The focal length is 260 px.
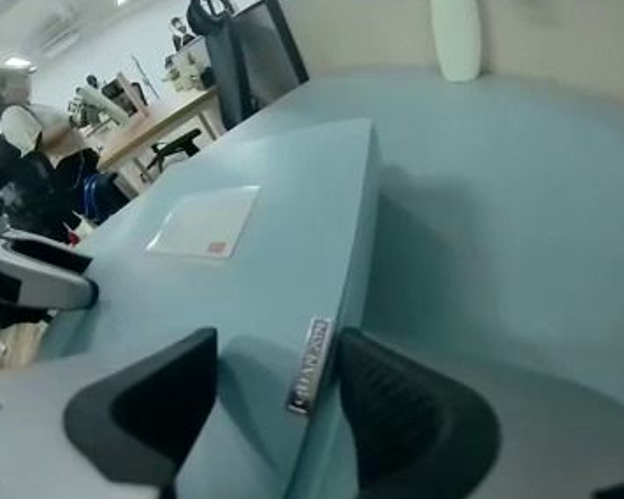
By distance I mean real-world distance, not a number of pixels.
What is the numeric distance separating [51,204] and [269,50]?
1.163 m

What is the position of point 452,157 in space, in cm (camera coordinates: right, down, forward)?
(16.3, -9.9, 27.6)

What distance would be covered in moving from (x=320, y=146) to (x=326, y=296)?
0.087m

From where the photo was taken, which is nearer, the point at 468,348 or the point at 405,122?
the point at 468,348

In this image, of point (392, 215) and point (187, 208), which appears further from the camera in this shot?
point (392, 215)

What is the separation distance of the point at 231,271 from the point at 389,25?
23.04 inches

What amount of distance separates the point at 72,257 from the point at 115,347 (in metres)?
0.148

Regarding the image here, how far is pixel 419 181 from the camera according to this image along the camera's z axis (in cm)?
27.3

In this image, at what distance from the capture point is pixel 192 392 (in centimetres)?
8.1

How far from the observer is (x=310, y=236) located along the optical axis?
0.124 metres

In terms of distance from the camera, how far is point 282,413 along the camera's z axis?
93 millimetres

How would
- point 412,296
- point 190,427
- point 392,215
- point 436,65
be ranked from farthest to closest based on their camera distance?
point 436,65
point 392,215
point 412,296
point 190,427

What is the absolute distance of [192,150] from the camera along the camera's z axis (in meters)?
1.131

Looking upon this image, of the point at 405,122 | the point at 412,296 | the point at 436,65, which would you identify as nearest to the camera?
the point at 412,296

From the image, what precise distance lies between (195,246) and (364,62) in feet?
2.082

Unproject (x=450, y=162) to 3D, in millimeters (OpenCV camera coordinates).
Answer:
(158, -92, 273)

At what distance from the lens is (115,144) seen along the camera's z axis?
3.506ft

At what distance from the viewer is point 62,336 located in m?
0.138

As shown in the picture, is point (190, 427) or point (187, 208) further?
point (187, 208)

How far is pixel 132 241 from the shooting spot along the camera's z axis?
6.72 inches

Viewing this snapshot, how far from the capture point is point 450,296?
0.194 meters

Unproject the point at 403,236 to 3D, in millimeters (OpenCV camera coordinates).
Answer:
(84, -11, 240)

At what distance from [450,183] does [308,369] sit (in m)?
0.241
